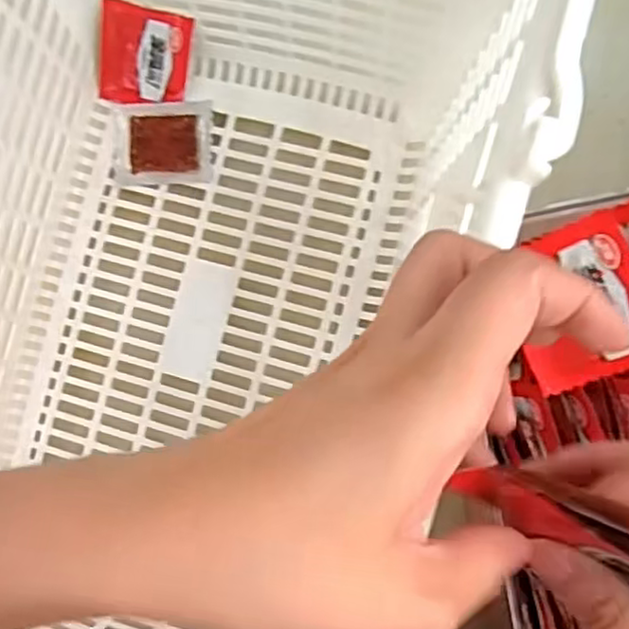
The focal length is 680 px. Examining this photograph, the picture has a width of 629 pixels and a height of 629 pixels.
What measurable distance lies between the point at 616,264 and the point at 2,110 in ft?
1.127

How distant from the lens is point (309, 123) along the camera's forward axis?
0.486 m

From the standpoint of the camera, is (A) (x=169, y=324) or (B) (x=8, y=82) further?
(A) (x=169, y=324)

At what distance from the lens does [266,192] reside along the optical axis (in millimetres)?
480

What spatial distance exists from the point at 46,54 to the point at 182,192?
0.122m

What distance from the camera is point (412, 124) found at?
1.573ft

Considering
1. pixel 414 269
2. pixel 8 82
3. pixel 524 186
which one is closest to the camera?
pixel 414 269

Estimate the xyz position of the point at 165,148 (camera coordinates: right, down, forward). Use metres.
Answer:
(-0.107, -0.117, 0.482)

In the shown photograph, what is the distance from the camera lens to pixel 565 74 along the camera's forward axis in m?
0.250

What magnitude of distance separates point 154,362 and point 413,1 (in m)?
0.270

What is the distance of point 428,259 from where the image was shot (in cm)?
19.6

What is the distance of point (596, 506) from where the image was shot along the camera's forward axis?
0.596 ft

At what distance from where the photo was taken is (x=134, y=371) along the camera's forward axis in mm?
469

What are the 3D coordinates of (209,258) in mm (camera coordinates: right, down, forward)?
(-75, -39, 477)

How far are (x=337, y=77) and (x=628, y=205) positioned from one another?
0.736 ft

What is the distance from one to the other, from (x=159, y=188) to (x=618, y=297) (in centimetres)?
30.0

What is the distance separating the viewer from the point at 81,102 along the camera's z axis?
473 millimetres

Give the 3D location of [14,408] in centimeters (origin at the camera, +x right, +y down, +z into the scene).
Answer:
(-21.3, 6.6, 45.4)

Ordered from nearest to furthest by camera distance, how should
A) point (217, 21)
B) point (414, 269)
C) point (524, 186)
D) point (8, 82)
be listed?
point (414, 269) < point (524, 186) < point (8, 82) < point (217, 21)

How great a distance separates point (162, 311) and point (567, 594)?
0.334 m

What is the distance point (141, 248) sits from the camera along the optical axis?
479 mm

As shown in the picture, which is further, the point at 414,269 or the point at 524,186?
the point at 524,186
